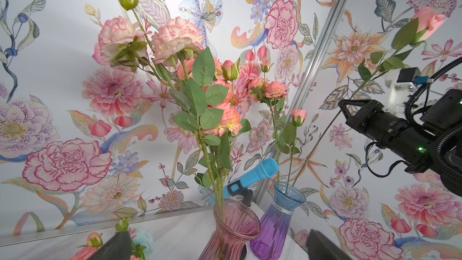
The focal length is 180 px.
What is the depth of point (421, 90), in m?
0.346
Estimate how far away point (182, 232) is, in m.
0.559
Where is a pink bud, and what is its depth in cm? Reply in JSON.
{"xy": [262, 52], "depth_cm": 62.6}
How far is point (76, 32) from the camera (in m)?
0.348
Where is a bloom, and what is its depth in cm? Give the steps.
Position in the image: (69, 165)
Endpoints: (63, 142), (70, 191)
Span in pixels = √((70 − 63)² + (191 − 142)²) = 49 px
True span ≈ 11.9 cm
Distance from the camera = focal length × true span ÷ span in pixels = 180 × 11.9 ÷ 49 = 43.7 cm
